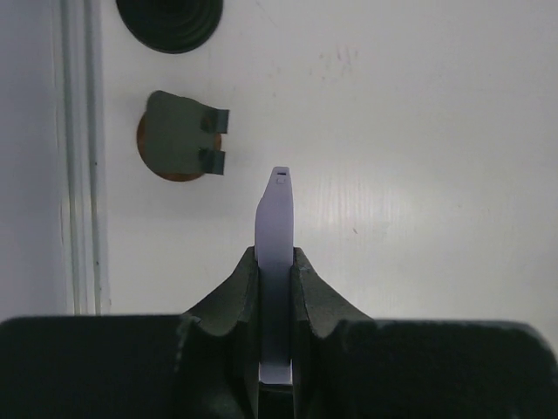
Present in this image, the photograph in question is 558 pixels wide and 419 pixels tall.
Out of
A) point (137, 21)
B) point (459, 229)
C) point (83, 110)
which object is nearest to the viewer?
point (137, 21)

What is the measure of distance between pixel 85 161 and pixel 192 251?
0.532 feet

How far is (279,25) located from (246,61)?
0.054m

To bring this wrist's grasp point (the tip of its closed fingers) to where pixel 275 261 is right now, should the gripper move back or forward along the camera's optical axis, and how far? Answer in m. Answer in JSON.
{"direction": "back", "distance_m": 0.028}

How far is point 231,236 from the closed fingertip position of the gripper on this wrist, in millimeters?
262

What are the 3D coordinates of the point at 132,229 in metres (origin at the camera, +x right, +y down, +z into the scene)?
(-0.172, 0.016, 0.397)

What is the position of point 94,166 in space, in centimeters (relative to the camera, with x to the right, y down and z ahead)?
(-21.6, -5.6, 39.4)

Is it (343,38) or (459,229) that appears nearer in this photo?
(343,38)

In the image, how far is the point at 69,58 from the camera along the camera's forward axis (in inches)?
15.09

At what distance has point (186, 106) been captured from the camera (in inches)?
12.28

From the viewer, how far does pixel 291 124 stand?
39.5 cm

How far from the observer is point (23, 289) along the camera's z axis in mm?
360

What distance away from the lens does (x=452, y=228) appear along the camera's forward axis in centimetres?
42.3

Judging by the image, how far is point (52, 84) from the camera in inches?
15.27

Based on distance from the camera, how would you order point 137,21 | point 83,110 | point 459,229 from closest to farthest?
1. point 137,21
2. point 83,110
3. point 459,229

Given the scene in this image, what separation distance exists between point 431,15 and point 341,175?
0.210m

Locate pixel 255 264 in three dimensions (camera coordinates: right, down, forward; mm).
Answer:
(-9, 17, 120)

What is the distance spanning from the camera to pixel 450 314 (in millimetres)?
437

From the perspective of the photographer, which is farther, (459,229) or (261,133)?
(459,229)

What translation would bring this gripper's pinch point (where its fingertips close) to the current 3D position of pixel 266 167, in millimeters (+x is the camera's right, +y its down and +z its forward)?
(-15, -73, 249)

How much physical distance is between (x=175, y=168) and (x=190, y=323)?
28.7cm

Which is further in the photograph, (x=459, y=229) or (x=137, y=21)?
(x=459, y=229)

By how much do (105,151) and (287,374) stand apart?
357mm

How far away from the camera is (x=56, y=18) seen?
38.2cm

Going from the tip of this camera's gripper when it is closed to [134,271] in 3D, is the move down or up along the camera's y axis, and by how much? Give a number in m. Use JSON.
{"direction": "down", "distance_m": 0.050}

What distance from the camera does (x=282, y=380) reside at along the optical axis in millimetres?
123

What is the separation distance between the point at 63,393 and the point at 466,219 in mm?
466
